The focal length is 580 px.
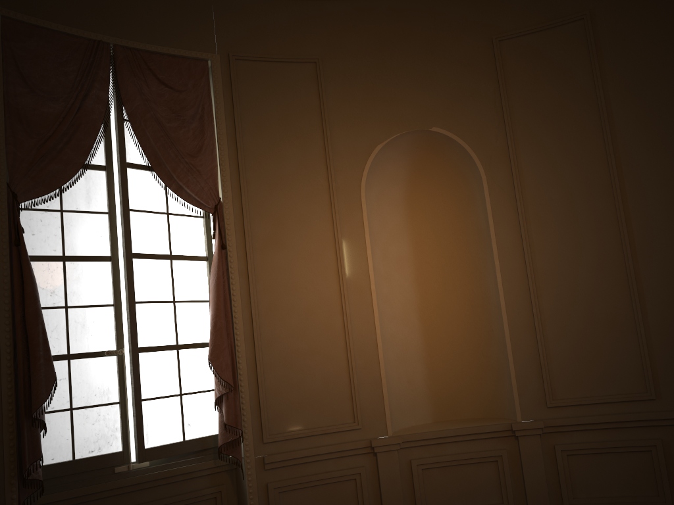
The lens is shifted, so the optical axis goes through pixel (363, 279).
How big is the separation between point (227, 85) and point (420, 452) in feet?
9.86

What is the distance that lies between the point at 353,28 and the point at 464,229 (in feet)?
5.93

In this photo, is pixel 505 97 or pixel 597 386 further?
pixel 505 97

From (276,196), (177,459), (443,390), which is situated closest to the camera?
(177,459)

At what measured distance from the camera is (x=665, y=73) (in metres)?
4.02

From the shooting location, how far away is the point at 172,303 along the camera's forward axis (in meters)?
3.99

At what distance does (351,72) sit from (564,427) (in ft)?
10.1

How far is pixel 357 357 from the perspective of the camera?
166 inches

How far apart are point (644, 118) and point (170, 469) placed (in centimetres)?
401

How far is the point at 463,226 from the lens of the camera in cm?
471

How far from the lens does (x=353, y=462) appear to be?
4.11 meters

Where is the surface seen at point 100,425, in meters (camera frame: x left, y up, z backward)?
(1.65, -0.92, -3.65)

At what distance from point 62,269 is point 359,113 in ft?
7.77

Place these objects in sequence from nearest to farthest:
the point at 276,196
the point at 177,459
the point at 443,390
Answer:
the point at 177,459 < the point at 276,196 < the point at 443,390

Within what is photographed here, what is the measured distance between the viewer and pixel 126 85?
154 inches

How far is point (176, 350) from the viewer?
395 centimetres

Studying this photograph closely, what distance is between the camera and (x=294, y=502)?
3965mm

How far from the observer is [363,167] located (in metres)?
4.43

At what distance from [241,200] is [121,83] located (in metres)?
1.08

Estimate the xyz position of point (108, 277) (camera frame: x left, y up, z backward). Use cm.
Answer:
(168, 1, -383)

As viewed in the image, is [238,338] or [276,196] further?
[276,196]

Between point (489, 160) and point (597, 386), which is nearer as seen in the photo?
point (597, 386)

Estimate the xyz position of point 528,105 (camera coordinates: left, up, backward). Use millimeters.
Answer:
(-1233, 1306, -4380)
